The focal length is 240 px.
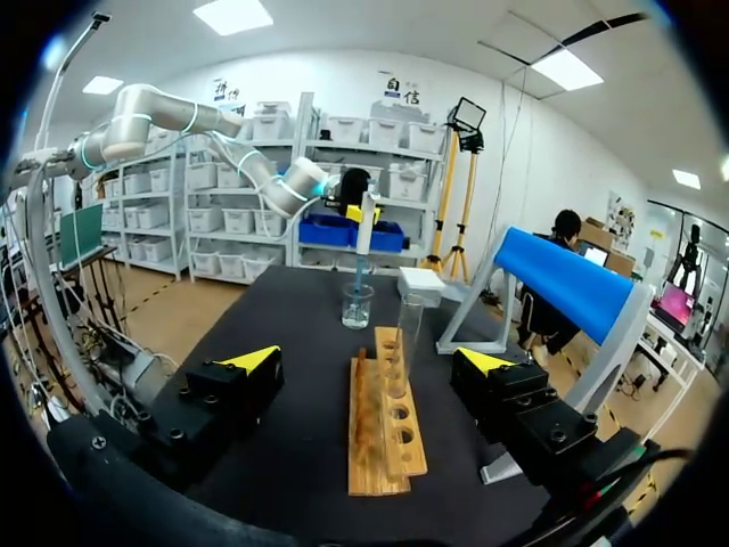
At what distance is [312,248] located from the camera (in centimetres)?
223.8

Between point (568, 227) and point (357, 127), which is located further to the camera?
point (357, 127)

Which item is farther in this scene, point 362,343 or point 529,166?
point 529,166

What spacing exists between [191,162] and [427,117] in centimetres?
262.4

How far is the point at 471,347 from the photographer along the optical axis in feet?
1.46

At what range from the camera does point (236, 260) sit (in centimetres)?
194.4

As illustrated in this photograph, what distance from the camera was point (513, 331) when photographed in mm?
1886

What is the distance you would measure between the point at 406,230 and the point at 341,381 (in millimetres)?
2230

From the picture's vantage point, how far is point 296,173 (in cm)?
58.6

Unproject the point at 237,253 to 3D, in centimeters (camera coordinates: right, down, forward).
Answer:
(-127.7, -12.8, 208.3)

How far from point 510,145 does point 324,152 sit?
81.57 inches

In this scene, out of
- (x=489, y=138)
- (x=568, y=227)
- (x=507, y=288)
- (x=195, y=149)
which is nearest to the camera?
(x=507, y=288)

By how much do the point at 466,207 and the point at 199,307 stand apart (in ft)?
8.24

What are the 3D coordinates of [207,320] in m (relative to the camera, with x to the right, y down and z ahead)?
(-1.262, 0.422, 1.540)

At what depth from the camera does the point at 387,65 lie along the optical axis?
1.86 meters

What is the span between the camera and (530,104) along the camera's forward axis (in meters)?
1.94

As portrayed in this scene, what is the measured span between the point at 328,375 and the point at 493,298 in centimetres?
261.4

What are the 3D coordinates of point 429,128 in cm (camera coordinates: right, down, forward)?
(47.9, -109.4, 163.3)

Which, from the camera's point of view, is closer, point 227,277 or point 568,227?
point 568,227

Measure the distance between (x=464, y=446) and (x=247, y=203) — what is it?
2601mm

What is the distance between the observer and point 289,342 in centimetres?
43.1

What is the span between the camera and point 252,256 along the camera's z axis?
2.03 m

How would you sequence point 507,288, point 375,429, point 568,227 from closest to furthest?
point 375,429, point 507,288, point 568,227
